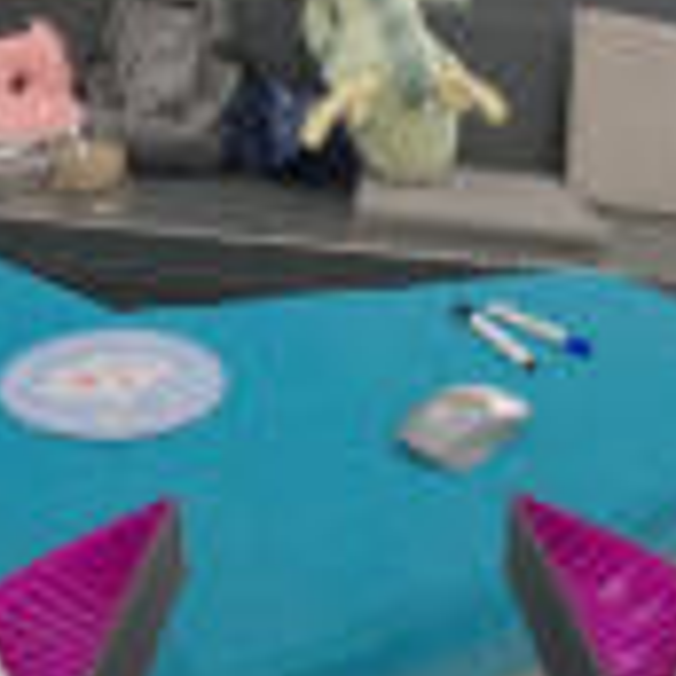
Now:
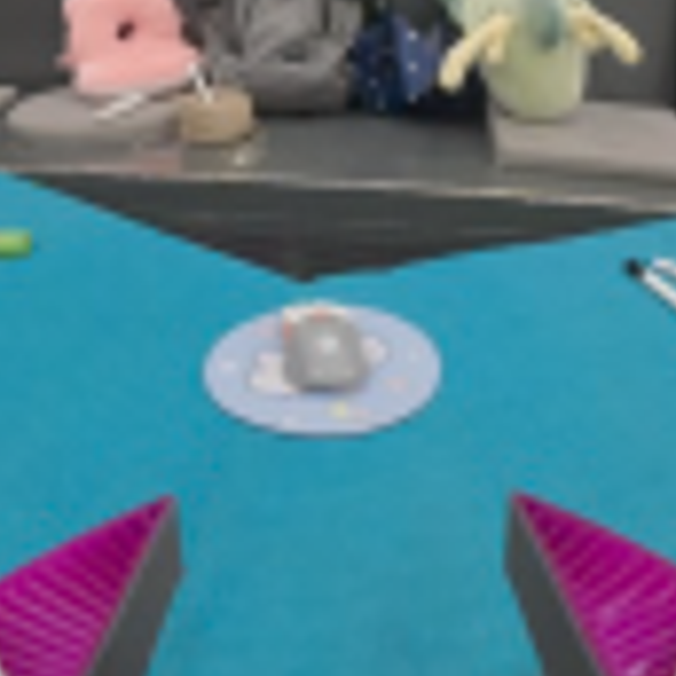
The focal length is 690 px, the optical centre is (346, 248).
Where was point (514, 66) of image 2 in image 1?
[380, 126]
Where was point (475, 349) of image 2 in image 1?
[269, 377]
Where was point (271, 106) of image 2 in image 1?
[144, 161]
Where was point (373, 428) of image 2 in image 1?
[138, 436]
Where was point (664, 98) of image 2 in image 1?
[545, 164]
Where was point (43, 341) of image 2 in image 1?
out of view
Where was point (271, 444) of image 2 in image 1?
[36, 443]
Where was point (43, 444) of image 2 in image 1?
out of view
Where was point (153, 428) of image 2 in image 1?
out of view
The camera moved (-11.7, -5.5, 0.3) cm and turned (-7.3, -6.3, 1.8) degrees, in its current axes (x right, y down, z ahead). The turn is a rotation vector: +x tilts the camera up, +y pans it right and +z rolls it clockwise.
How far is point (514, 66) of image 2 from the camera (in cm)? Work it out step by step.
In image 1: (380, 126)
Lens distortion: too large to triangulate
Depth by eye: about 122.6 cm
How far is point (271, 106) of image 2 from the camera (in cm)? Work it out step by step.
In image 1: (144, 161)
Lens distortion: too large to triangulate
Depth by eye: about 141.6 cm
